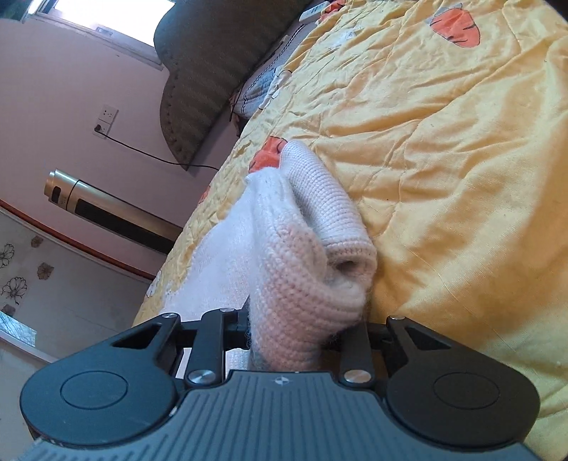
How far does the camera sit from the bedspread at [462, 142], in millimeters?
108
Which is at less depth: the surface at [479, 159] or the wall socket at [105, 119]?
surface at [479, 159]
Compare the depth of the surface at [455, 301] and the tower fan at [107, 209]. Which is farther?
tower fan at [107, 209]
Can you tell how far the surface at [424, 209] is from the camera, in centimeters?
11.8
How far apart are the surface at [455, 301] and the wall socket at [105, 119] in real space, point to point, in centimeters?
144.3
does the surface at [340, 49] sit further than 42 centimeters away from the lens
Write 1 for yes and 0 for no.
0
